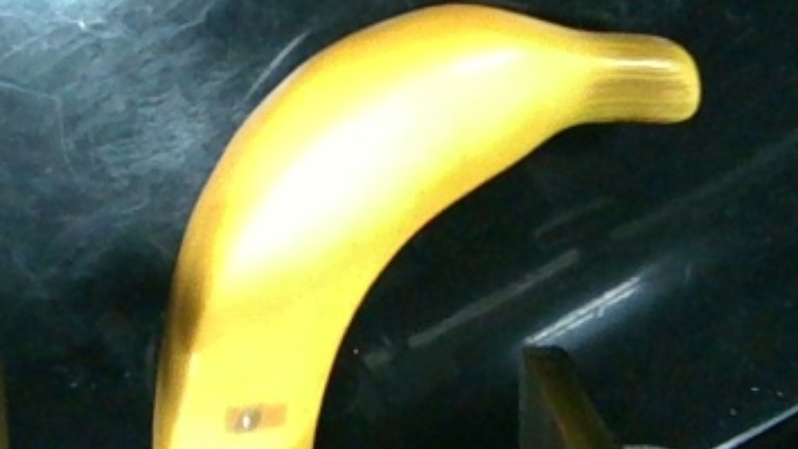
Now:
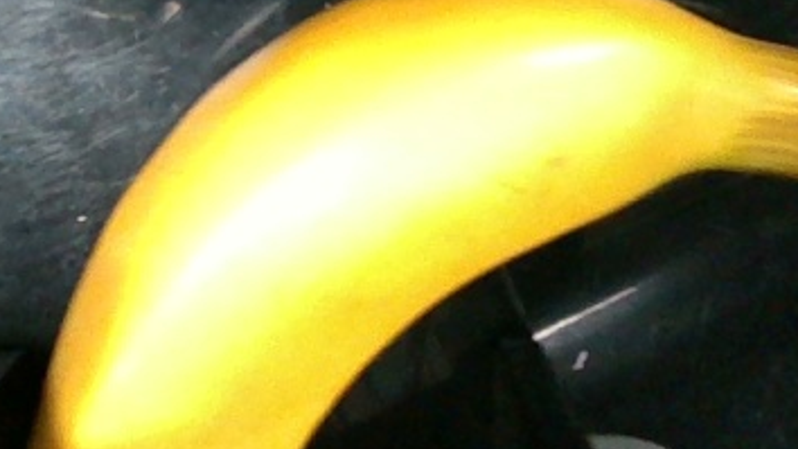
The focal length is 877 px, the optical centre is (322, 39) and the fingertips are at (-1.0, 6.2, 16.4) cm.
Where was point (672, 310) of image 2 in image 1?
[663, 274]
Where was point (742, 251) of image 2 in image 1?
[710, 229]
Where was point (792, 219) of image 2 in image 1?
[744, 202]
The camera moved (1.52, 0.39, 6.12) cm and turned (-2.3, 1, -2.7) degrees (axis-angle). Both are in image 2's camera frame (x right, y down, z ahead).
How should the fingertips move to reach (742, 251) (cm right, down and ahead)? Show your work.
Match in image 1: (710, 229)
Lens distortion: small
With the camera's turn undone = (710, 229) rotated by (2.3, -1, 2.7) degrees = (680, 209)
Parallax in x = 680 - 742 = -62 px
Pixels from centre = 680 - 322 = 358 px
Depth = (focal length * move right - pixels from centre * move ahead) / parallax = (877 * 1.52 - 358 * 6.12) / (-62) = (1333.04 - 2190.96) / (-62) = -857.92 / (-62) = 13.8 cm
Right of the camera = (x - centre x) * depth / focal length = (742 - 322) * 13.8 / 877 = 6.6 cm
Down from the camera = (y - centre y) * depth / focal length = (251 - 39) * 13.8 / 877 = 3.3 cm
Offset = (right, down, depth) - fingertips = (6.6, 3.3, 13.8) - (-1.0, 6.2, 16.4) = (7.6, -2.9, -2.6) cm
Between the fingers? no
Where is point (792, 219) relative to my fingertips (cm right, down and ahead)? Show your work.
Match in image 1: (744, 202)
Lens distortion: small
With the camera's turn undone = (744, 202) rotated by (2.3, -1, 2.7) degrees = (715, 184)
Parallax in x = 715 - 792 = -77 px
Pixels from centre = 715 - 322 = 393 px
Depth = (focal length * move right - pixels from centre * move ahead) / parallax = (877 * 1.52 - 393 * 6.12) / (-77) = (1333.04 - 2405.16) / (-77) = -1072.12 / (-77) = 13.9 cm
Right of the camera = (x - centre x) * depth / focal length = (792 - 322) * 13.9 / 877 = 7.4 cm
Down from the camera = (y - centre y) * depth / focal length = (219 - 39) * 13.9 / 877 = 2.9 cm
Offset = (right, down, depth) - fingertips = (7.4, 2.9, 13.9) - (-1.0, 6.2, 16.4) = (8.4, -3.3, -2.5) cm
Between the fingers? no
